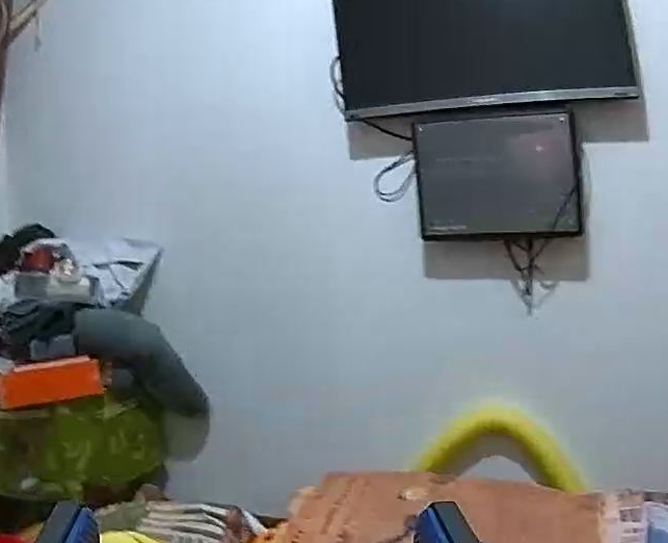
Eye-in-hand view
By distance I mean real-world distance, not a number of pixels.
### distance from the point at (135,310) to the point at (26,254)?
381 mm.

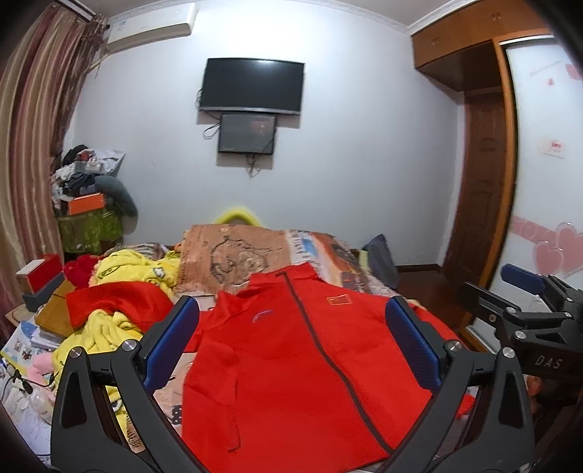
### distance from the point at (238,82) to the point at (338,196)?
1147 mm.

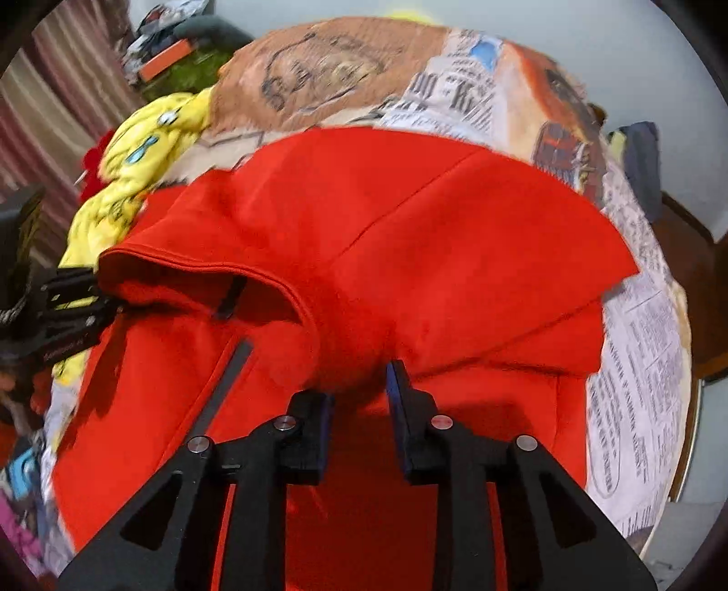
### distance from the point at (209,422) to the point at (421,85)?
410 mm.

